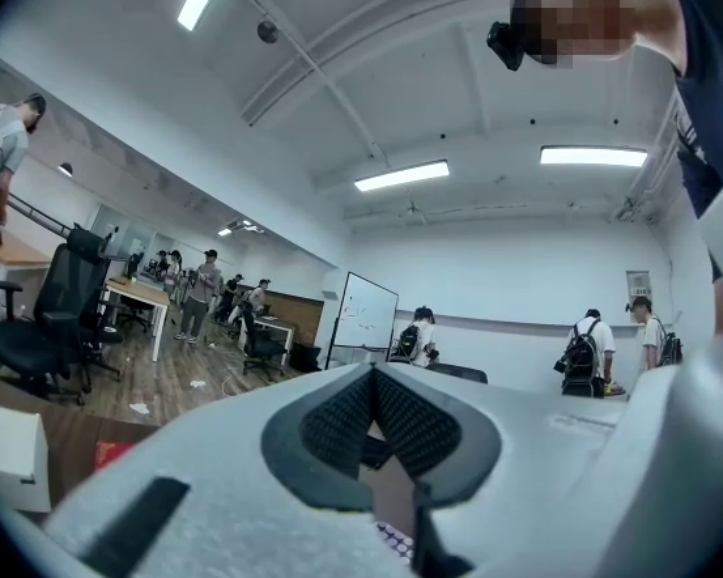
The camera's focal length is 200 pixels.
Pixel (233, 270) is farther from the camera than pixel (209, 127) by 395 cm.
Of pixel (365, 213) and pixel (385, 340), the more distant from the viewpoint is pixel (365, 213).
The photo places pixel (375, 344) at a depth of 285 cm.
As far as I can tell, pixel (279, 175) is 274 cm from the camera.
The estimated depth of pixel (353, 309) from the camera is 248 cm.
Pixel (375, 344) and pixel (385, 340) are 25 cm apart.
